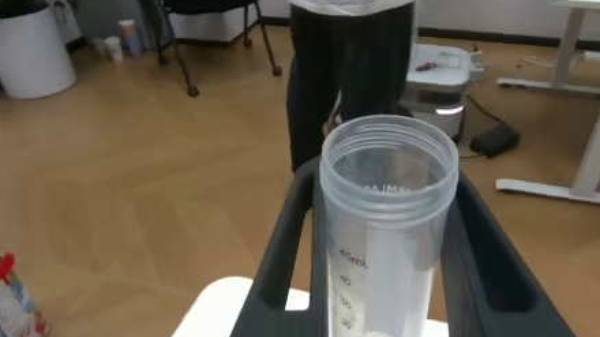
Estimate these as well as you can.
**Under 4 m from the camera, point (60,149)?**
yes

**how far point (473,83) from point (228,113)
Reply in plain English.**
My estimate is 1.3 m.

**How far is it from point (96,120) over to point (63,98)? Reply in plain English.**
Roughly 0.4 m.

